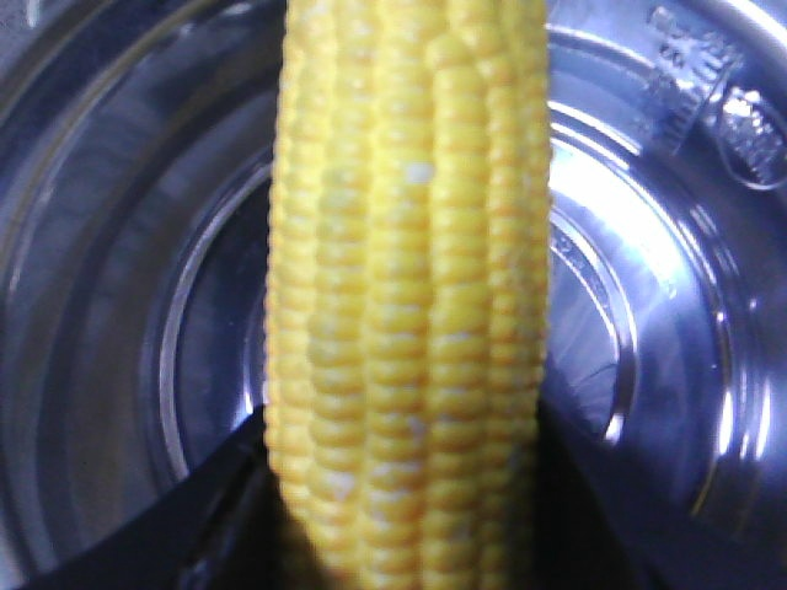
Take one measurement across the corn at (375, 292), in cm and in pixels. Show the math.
True size ≈ 4.1 cm
Endpoints: (267, 291), (545, 296)
Size in the image = √((545 - 267)² + (296 - 291)²) = 278 px
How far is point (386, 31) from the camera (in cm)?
8.0
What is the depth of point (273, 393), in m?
0.088
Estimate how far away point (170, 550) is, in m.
0.066
